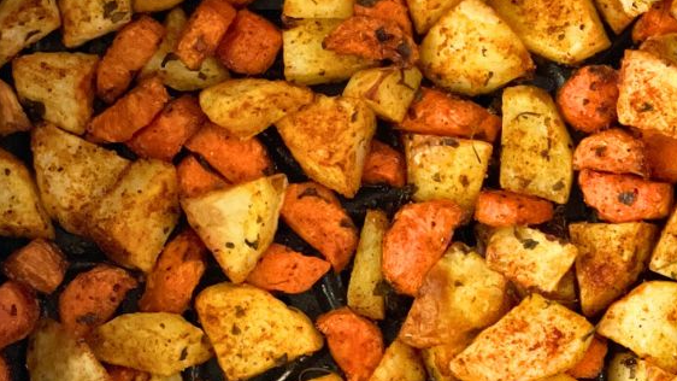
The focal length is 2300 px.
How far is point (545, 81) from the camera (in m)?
0.559
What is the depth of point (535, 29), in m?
0.549
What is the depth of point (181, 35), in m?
0.551
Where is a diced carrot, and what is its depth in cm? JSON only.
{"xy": [625, 195], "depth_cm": 54.2}
